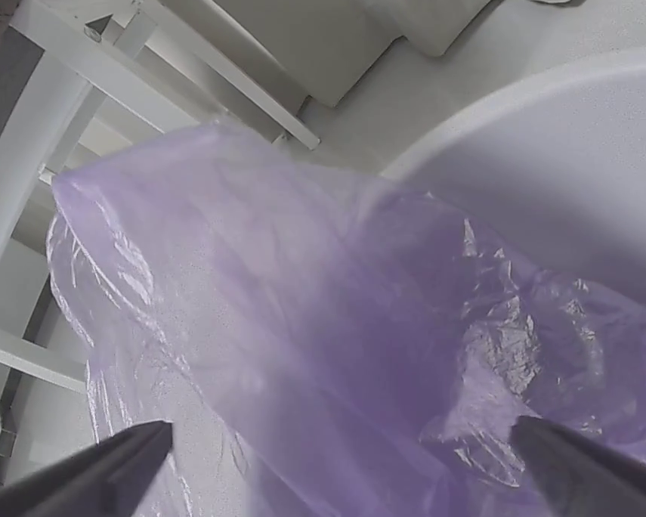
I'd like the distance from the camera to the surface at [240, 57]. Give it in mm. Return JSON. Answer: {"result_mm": 617}
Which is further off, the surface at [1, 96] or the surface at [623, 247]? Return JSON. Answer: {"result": "surface at [1, 96]"}
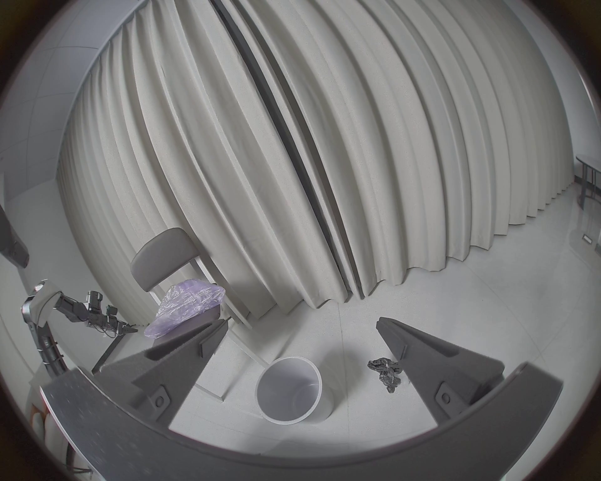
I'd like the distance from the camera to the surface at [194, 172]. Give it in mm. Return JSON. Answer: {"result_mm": 747}
